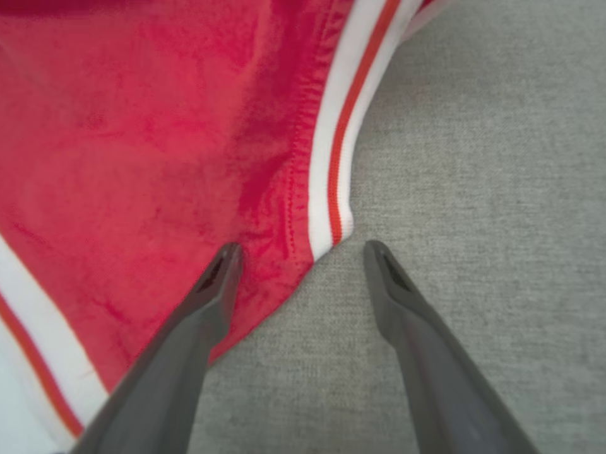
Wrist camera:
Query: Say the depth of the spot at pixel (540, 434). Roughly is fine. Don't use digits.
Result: Eighty millimetres
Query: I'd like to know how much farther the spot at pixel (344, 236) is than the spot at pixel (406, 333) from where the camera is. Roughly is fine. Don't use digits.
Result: Twenty-eight millimetres
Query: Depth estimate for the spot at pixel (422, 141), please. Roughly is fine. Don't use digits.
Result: One hundred seventeen millimetres
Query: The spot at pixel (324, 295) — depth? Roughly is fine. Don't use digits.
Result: Ninety-seven millimetres
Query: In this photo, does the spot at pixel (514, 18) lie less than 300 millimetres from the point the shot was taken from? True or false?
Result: True
